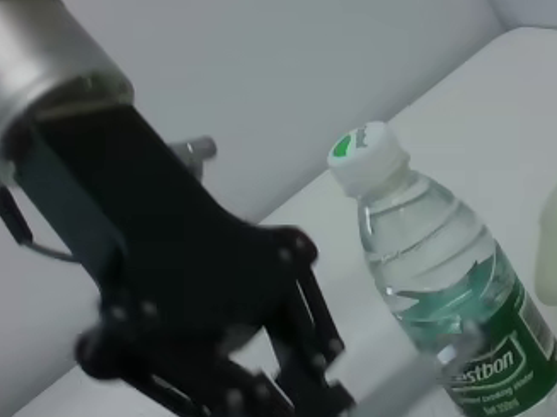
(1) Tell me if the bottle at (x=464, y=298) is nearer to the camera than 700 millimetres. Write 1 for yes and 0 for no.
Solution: 1
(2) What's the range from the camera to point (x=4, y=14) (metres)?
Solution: 0.381 metres
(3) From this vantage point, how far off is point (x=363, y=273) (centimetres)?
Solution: 73.8 centimetres
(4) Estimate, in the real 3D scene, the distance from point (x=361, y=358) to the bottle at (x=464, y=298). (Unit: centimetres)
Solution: 20.0 centimetres
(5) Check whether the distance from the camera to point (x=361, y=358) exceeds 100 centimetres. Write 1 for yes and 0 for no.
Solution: 0
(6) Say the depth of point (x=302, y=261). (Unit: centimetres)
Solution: 39.2 centimetres
